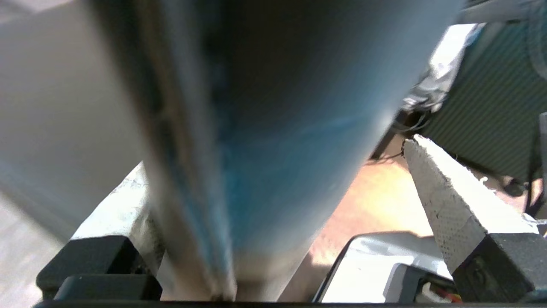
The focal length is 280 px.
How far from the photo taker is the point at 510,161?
3.045ft

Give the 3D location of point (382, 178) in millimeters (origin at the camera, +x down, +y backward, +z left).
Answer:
(73, -1019, -401)

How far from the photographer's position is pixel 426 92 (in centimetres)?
84.3

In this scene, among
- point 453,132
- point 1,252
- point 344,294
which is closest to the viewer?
point 344,294

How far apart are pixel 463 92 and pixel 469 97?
2.6 centimetres

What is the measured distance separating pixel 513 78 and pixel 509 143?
9.21 inches

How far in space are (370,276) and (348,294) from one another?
0.198 feet

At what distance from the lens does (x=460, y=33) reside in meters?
0.819

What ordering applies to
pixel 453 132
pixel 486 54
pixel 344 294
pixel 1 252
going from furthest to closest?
1. pixel 453 132
2. pixel 486 54
3. pixel 1 252
4. pixel 344 294

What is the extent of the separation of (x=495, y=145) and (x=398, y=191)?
1.138 feet

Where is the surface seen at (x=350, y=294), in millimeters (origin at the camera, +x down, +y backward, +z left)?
(251, -509, -141)

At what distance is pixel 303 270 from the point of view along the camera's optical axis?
2.501 feet

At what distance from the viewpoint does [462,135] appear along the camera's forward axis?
948mm

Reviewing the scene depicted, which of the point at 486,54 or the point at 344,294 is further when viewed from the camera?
the point at 486,54

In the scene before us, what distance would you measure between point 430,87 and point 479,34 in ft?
0.647

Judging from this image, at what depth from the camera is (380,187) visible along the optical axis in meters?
0.996

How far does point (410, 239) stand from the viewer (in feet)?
1.943

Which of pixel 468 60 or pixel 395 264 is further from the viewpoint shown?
pixel 468 60

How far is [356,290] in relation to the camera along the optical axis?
1.693 ft

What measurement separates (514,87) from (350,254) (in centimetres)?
71.4

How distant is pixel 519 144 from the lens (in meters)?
0.883

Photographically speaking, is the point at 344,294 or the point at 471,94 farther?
the point at 471,94

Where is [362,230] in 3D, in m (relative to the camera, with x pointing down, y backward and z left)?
(0.227, -0.877, -0.280)
